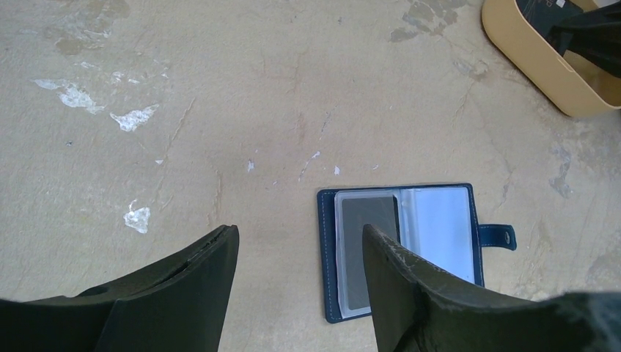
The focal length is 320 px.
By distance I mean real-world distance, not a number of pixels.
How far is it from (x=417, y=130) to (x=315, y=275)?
16.1 cm

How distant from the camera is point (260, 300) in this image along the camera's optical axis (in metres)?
0.231

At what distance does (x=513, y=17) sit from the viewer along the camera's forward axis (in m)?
0.299

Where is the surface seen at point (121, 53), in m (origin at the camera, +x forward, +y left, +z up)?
(0.224, 0.134, 0.086)

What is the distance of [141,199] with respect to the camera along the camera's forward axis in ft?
0.709

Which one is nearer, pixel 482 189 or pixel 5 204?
pixel 5 204

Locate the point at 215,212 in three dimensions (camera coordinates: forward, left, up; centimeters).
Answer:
(22.9, 6.9, -2.6)

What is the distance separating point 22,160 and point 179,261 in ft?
0.586

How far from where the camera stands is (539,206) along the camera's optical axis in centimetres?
32.9

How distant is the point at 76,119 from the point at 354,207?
20.5 cm

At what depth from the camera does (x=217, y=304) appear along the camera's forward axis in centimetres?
11.5

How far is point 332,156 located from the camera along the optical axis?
26.3 cm

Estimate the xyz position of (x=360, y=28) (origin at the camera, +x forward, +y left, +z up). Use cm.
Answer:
(28.9, -4.6, 13.5)

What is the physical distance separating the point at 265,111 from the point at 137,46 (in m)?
0.101

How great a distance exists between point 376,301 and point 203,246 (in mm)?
65

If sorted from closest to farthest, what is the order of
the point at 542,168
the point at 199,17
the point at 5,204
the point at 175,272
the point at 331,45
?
the point at 175,272, the point at 5,204, the point at 199,17, the point at 331,45, the point at 542,168

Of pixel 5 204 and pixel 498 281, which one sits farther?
pixel 498 281

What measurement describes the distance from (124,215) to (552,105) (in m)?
0.442

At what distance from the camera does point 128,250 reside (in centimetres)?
21.0

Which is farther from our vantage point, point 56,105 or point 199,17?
point 199,17

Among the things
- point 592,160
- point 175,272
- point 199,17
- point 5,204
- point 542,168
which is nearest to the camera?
point 175,272

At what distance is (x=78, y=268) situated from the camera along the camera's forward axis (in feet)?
0.656

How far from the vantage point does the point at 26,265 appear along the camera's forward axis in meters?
0.192
